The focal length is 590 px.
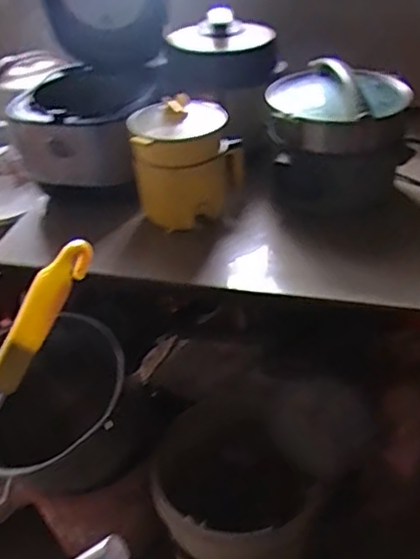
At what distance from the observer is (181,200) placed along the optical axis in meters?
1.099

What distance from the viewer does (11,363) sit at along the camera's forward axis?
16.52 inches

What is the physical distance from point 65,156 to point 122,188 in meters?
0.120

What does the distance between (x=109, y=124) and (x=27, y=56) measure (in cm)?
47.9

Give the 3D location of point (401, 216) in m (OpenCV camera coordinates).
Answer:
(0.354, -0.116, 1.100)

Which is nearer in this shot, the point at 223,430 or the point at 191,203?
the point at 191,203

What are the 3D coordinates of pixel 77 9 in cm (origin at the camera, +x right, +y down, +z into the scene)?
(-29.4, -60.1, 136.4)

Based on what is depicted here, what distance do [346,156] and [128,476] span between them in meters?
0.746

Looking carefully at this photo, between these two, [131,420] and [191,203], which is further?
[131,420]

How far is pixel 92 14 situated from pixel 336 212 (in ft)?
2.385

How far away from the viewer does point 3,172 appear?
1431 millimetres

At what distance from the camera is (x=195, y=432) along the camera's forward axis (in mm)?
1272

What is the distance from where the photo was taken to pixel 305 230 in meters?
1.168

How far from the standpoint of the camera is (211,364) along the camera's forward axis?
1343 millimetres

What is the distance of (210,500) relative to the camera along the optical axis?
1329 millimetres

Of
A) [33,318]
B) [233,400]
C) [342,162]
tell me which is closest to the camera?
[33,318]

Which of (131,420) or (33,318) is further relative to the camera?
(131,420)

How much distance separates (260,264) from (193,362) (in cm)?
40.0

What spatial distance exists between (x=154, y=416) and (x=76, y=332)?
0.303m

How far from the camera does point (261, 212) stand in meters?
1.192

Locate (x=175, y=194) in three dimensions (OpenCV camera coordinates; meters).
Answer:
(-0.063, -0.155, 1.088)

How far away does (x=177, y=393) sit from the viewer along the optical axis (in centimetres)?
135.6

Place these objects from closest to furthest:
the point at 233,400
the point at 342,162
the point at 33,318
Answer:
1. the point at 33,318
2. the point at 342,162
3. the point at 233,400
